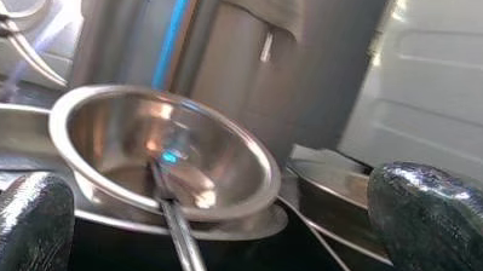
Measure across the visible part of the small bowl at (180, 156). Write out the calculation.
Physical size: about 12.3 cm
Endpoints: (50, 127), (280, 179)
Size in the image = sqrt((280 - 50)^2 + (179 - 127)^2) = 236 px
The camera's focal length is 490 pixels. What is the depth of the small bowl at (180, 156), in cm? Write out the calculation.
Depth = focal length * physical size / size in the image = 490 * 12.3 / 236 = 25.5 cm
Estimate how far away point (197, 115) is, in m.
0.31
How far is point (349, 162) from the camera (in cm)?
61.3
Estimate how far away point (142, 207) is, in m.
0.21
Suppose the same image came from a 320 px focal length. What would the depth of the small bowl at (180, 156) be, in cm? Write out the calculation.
Depth = focal length * physical size / size in the image = 320 * 12.3 / 236 = 16.7 cm
